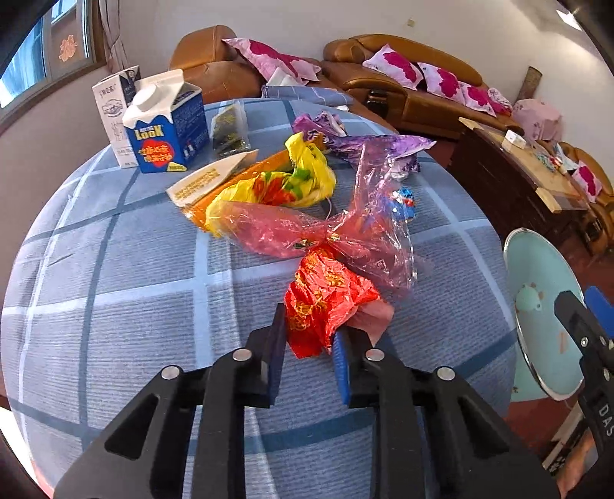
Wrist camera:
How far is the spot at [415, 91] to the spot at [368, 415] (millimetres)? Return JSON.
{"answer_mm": 2120}
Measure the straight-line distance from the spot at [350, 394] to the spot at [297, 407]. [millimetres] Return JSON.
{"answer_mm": 57}
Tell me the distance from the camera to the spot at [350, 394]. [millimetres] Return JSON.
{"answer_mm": 64}
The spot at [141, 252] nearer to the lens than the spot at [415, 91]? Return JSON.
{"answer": true}
